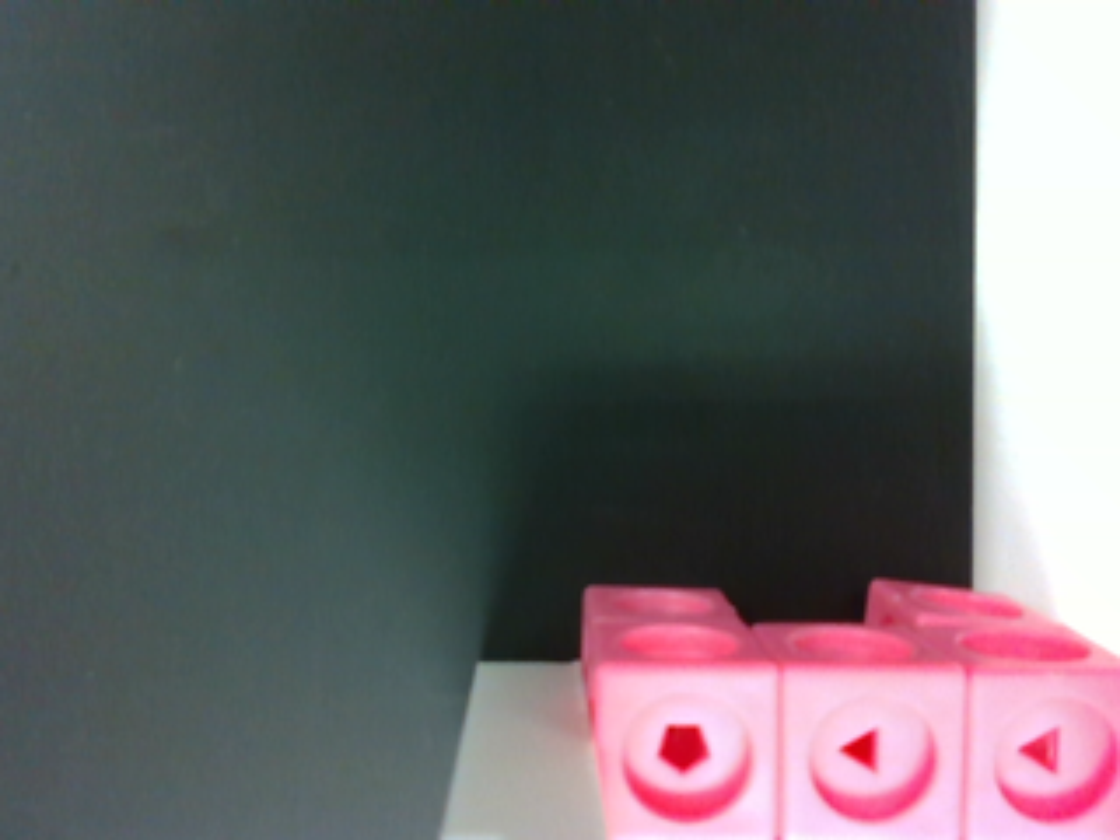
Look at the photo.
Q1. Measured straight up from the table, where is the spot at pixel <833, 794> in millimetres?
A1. about 40 mm

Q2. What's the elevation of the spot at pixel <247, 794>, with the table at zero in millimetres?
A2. about 0 mm

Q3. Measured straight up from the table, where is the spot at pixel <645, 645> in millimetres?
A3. about 28 mm

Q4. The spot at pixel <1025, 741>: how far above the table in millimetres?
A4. about 39 mm

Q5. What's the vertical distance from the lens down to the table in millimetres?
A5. about 151 mm

